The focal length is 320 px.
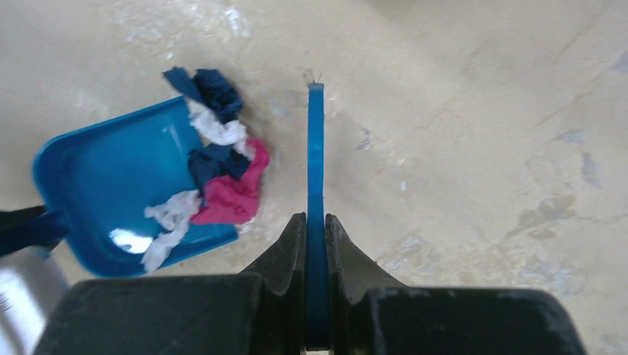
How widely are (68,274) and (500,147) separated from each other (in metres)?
0.405

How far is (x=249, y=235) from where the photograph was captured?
29.0 centimetres

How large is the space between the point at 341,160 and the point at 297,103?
61 millimetres

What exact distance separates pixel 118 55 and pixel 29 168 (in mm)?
122

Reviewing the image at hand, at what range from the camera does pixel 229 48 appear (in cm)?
24.8

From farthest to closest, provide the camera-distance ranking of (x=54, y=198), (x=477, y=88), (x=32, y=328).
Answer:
1. (x=477, y=88)
2. (x=54, y=198)
3. (x=32, y=328)

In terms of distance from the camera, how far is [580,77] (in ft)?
0.901

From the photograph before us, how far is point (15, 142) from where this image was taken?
255 millimetres

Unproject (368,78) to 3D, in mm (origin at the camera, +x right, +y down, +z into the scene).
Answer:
(39, -85, 261)

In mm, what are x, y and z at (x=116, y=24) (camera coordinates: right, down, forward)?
(-152, -118, 238)

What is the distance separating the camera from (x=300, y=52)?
252 mm

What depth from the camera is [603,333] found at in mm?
352

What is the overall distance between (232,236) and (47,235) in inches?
5.12

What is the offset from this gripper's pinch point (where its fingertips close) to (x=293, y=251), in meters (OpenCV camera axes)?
(-0.006, -0.005, -0.049)

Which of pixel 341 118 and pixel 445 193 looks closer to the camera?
pixel 341 118

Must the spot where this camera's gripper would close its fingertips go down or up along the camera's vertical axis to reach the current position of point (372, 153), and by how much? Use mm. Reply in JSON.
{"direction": "up", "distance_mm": 51}

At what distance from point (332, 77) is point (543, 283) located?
0.984 feet

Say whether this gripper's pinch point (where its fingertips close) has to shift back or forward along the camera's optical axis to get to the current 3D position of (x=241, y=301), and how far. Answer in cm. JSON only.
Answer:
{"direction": "back", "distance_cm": 11.5}

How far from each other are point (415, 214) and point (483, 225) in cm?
7.0

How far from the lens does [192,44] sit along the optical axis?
245 millimetres

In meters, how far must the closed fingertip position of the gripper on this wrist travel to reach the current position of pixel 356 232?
0.155

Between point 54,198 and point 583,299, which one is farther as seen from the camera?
point 583,299

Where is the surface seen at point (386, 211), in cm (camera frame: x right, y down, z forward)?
(6.1, 2.7, 29.4)

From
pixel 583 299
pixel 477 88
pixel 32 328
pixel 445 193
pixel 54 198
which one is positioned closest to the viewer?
pixel 32 328

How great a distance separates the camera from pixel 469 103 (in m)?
0.273

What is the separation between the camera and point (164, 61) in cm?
24.7
